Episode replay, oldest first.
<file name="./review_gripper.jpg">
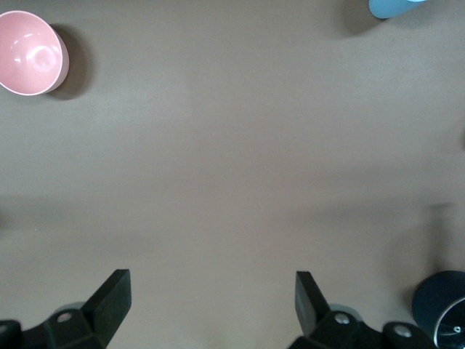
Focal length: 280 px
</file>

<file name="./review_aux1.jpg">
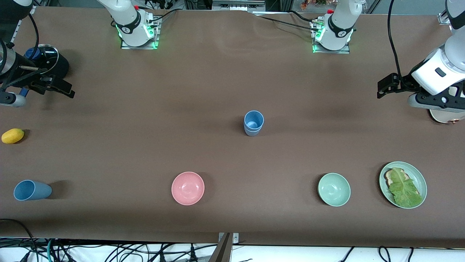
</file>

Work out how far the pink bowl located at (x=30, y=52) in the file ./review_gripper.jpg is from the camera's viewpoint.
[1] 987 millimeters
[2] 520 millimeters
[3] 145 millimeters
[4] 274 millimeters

[2] 520 millimeters

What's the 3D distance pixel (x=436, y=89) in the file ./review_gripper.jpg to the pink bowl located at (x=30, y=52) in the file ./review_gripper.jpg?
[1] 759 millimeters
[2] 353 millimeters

[1] 759 millimeters

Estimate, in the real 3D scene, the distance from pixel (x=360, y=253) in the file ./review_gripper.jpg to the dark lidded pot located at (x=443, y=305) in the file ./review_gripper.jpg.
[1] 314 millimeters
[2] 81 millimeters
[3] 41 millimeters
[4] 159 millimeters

[4] 159 millimeters

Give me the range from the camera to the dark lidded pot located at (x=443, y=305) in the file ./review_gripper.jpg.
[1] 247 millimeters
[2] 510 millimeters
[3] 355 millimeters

[2] 510 millimeters

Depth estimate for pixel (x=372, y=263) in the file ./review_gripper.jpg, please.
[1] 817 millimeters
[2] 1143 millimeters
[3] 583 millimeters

[3] 583 millimeters

